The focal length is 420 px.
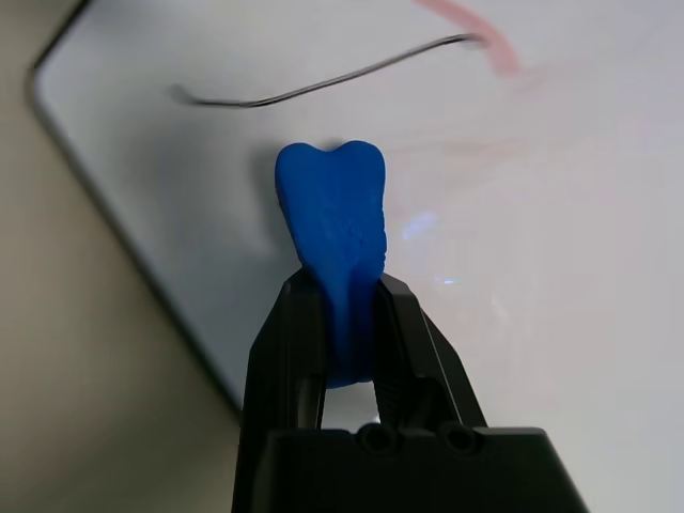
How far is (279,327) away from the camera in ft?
0.31

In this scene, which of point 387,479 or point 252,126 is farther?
point 252,126

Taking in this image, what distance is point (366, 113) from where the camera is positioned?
0.16 m

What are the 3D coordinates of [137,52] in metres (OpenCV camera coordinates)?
(-0.081, -0.083, 0.169)

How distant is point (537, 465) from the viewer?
0.215ft

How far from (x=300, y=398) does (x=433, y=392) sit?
0.03 m

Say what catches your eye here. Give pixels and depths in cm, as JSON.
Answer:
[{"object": "eraser", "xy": [333, 230], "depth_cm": 11.8}]

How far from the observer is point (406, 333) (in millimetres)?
99

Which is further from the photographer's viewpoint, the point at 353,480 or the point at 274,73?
the point at 274,73

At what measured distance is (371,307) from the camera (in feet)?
0.40

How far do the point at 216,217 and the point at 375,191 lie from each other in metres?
0.07

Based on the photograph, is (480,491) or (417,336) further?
(417,336)

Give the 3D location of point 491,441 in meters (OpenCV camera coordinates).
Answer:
(0.025, 0.030, 0.067)

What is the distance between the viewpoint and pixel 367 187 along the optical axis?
12.5cm

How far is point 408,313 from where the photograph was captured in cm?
10.6

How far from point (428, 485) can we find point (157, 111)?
0.17 meters

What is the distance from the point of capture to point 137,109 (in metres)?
0.17
